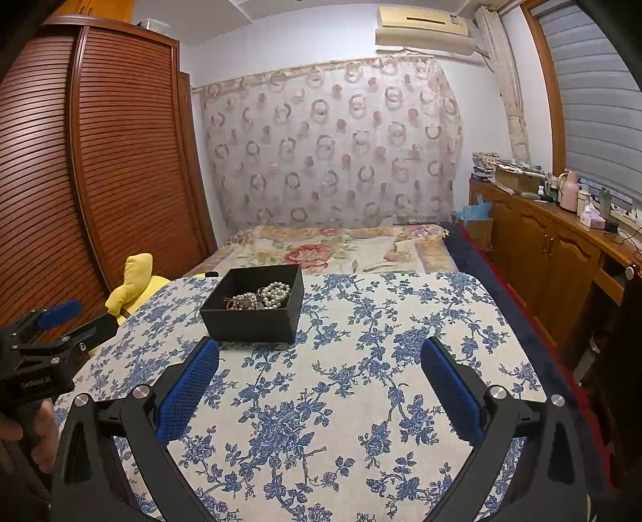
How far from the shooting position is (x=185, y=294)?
0.473m

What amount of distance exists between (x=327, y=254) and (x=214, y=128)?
175.6cm

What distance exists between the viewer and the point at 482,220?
1.519 m

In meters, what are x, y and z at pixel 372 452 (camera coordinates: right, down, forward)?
(0.048, 0.162, 0.174)

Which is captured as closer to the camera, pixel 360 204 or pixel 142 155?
pixel 142 155

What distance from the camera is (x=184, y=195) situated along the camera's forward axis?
3.976 feet

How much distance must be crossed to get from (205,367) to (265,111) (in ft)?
7.495

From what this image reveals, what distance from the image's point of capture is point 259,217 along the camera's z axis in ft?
7.517

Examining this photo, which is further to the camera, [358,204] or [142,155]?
[358,204]

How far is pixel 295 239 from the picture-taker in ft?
4.849

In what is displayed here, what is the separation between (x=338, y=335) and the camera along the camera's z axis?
326 millimetres

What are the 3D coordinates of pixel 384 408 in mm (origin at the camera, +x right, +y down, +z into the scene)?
(66, 138, 216)

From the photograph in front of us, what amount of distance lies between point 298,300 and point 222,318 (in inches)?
4.70

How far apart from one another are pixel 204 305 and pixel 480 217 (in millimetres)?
1913

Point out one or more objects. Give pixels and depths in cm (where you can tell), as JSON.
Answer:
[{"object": "slatted wooden wardrobe", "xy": [100, 160]}, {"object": "yellow plush toy", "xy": [133, 290], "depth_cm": 59.3}, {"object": "cluttered wooden cabinet", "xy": [554, 241]}, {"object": "blue-flowered tablecloth", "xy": [340, 381], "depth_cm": 25.6}, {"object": "black open box", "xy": [249, 321], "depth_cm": 30.7}]

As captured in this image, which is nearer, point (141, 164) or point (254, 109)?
point (141, 164)

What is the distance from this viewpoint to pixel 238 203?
2.247 metres

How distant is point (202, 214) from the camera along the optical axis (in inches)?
54.06
